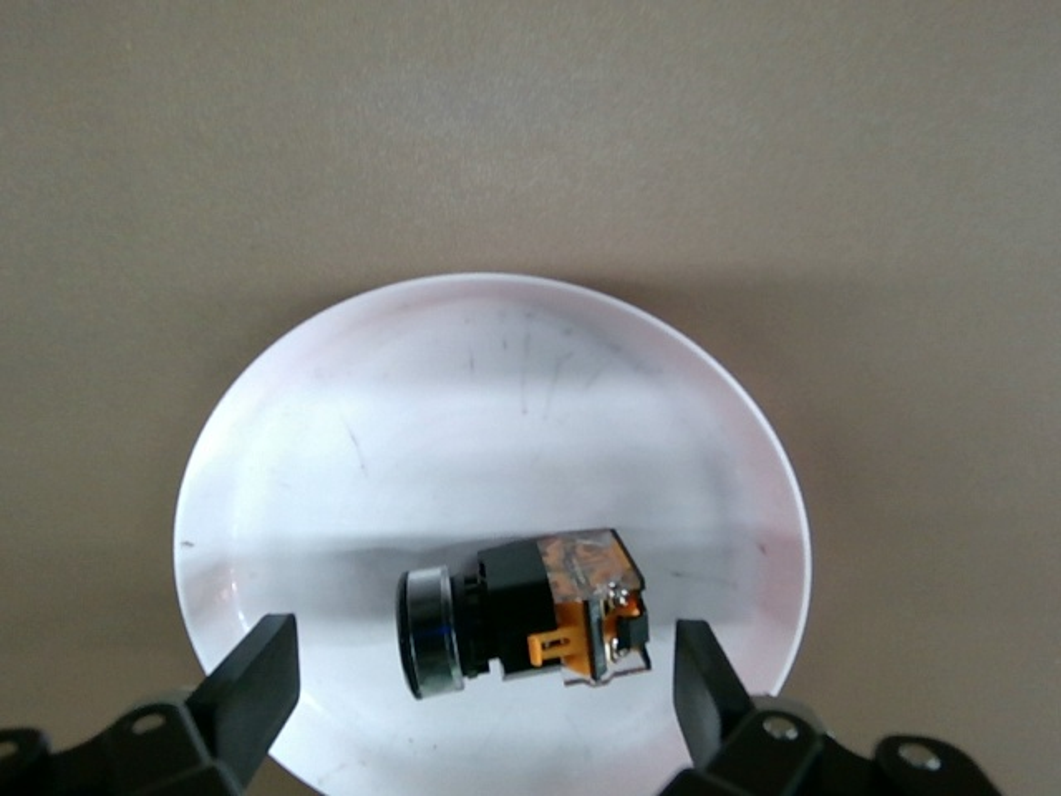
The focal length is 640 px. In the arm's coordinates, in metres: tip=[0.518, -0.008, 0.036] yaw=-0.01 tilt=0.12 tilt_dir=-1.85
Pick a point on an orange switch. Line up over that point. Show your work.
Orange switch: pixel (523, 622)
Going straight down, the gripper lands at: (494, 621)
Offset right in the picture ≈ 0.008 m
Offset up in the picture ≈ 0.000 m
Picture right, in the arm's axes = (cos(yaw), sin(yaw)) = (cos(-0.01), sin(-0.01)) = (1.000, -0.010)
Picture up, in the arm's axes = (-sin(yaw), cos(yaw)) = (0.010, 1.000)
Move = offset right * picture right + offset up * picture up = 0.008 * (1.000, -0.010) + 0.000 * (0.010, 1.000) = (0.008, 0.000) m
Goal = tip + move = (0.518, -0.008) + (0.008, 0.000) = (0.526, -0.008) m
Distance to move = sqrt(0.008^2 + 0.000^2) = 0.008 m
Lined up before the move (within 0.02 m)? 0.008 < 0.02, so yes
